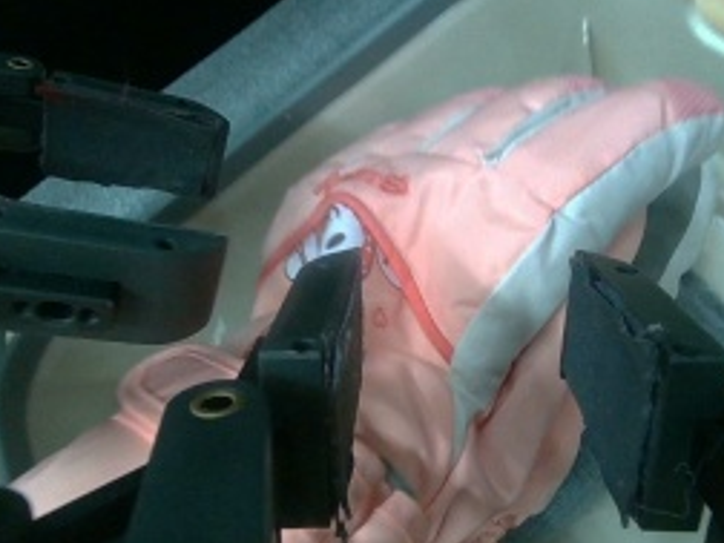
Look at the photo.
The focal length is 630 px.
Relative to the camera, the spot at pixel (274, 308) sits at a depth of sixteen centimetres.
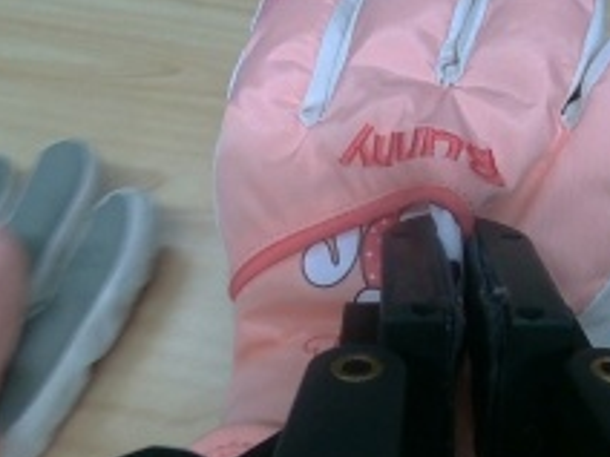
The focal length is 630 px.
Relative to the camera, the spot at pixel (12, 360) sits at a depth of twenty-one centimetres.
